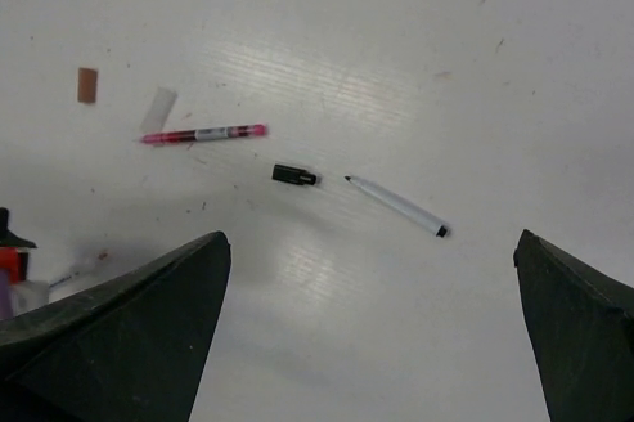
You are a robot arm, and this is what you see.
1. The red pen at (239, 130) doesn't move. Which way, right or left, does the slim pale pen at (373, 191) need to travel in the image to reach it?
Left.
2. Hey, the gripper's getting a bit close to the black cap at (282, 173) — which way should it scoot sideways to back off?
Right.
